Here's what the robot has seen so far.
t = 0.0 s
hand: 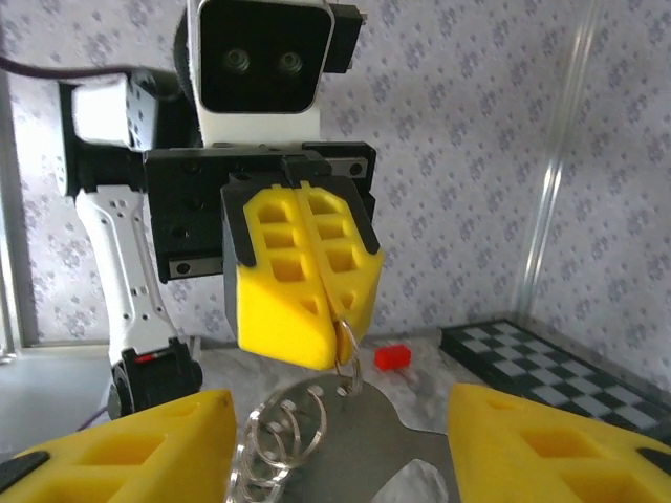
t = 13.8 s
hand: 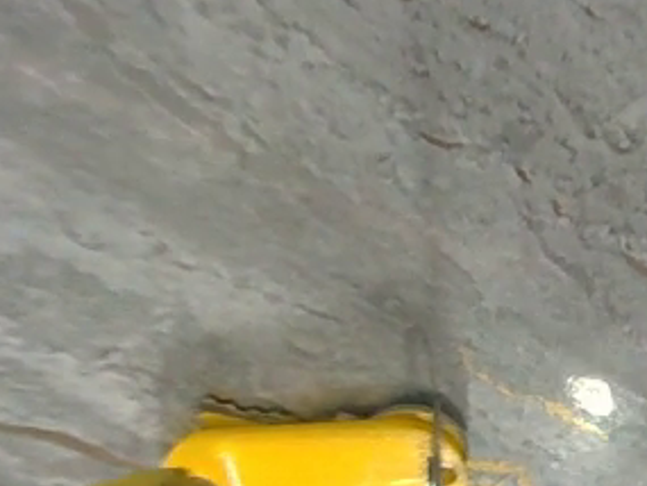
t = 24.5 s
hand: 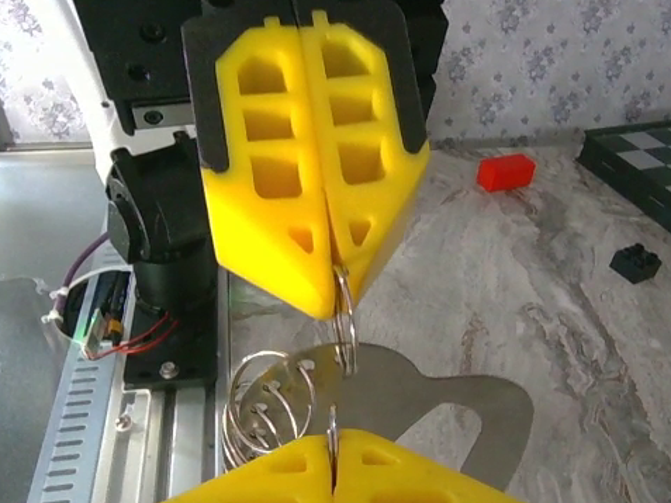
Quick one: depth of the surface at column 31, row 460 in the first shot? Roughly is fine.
Approximately 6 centimetres
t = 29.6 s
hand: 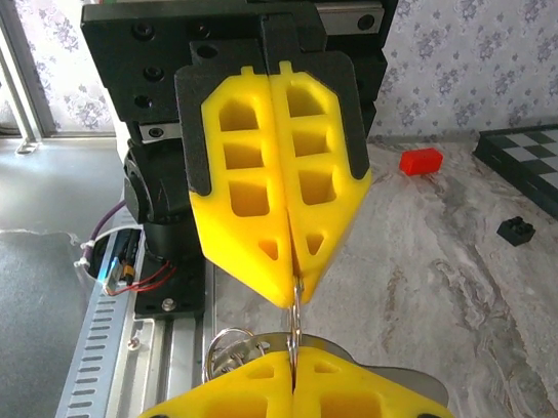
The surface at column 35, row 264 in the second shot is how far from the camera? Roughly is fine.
Approximately 14 centimetres
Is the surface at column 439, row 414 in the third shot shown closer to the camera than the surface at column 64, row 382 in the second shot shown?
No
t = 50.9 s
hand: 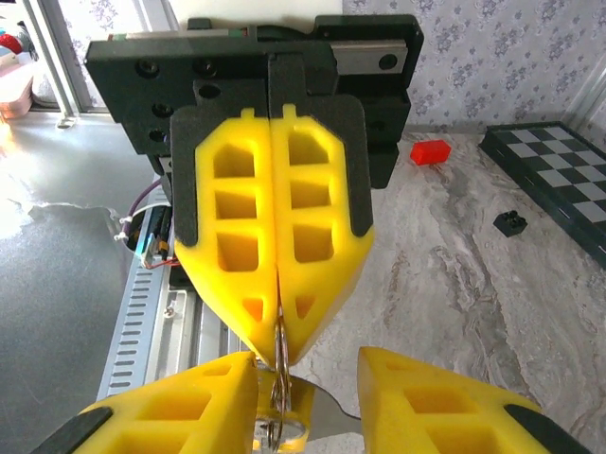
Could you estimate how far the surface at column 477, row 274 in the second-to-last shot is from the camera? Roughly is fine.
Approximately 47 centimetres
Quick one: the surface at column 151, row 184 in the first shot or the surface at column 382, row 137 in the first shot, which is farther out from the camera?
The surface at column 382, row 137 in the first shot
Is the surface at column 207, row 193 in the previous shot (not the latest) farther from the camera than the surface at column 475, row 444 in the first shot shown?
Yes
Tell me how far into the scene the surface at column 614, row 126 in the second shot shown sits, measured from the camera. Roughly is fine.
Approximately 11 centimetres
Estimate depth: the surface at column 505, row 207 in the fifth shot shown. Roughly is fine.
Approximately 59 centimetres
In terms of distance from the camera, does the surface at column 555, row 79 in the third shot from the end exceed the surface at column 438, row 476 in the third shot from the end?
Yes
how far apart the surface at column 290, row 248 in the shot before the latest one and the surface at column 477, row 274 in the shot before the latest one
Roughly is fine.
Approximately 44 centimetres
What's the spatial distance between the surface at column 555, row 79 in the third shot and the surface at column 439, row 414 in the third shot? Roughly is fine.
Approximately 56 centimetres
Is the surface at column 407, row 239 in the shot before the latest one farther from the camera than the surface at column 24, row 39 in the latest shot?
No
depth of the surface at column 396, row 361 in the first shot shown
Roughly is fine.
Approximately 73 centimetres
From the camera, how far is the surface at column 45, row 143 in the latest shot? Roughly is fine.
Approximately 59 centimetres
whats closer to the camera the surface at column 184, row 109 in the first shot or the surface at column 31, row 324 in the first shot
The surface at column 184, row 109 in the first shot
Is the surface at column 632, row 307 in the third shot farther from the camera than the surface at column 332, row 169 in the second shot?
Yes
